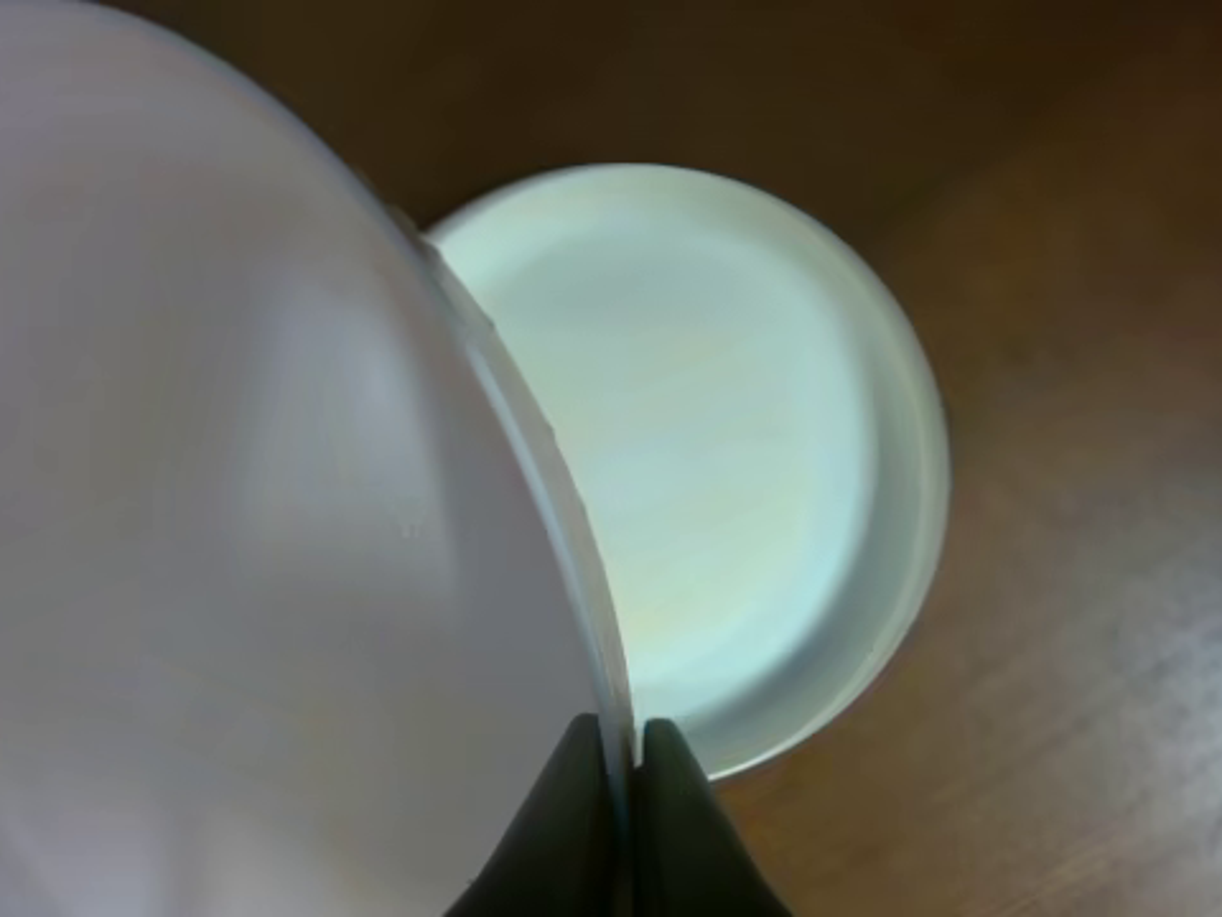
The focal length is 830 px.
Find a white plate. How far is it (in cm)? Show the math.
Position in the image: (706, 332)
Opposite edges: (621, 166), (850, 700)
Span in pixels = √((850 - 621)² + (700 - 166)²) = 581 px
Physical span ≈ 18.4 cm
Distance from the camera = focal length × physical span / span in pixels = 830 × 18.4 / 581 = 26.3 cm
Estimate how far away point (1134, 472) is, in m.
0.250
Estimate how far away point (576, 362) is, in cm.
27.8
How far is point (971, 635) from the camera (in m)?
0.255
